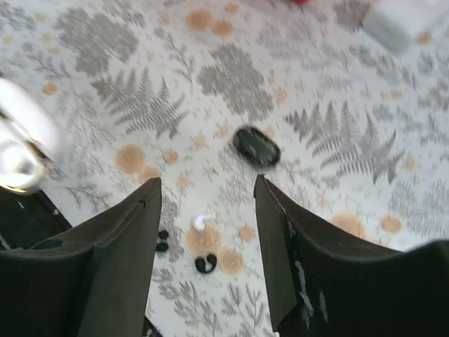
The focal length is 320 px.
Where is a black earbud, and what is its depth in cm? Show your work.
Location: (200, 265)
Edge pixels: (197, 267), (217, 261)
Apparent size = √((217 - 197)² + (267 - 261)²) = 21 px
Real size ≈ 2.5 cm
Distance = focal length × real size / apparent size = 320 × 2.5 / 21 = 38.1 cm
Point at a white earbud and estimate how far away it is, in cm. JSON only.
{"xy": [199, 222], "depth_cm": 39.3}
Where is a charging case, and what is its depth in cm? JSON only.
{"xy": [10, 144], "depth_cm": 15.7}
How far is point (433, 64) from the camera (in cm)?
43.8
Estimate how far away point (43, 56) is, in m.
0.505
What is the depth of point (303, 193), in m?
0.402
